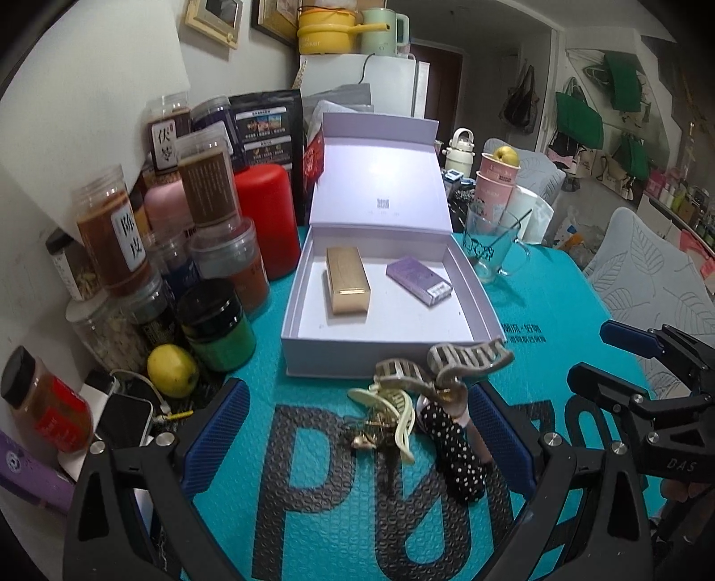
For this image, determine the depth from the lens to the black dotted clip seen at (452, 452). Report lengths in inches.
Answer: It's about 7.6 in away.
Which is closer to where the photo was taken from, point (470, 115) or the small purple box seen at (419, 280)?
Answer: That's the small purple box seen at (419, 280).
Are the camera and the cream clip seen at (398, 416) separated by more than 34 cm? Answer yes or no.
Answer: no
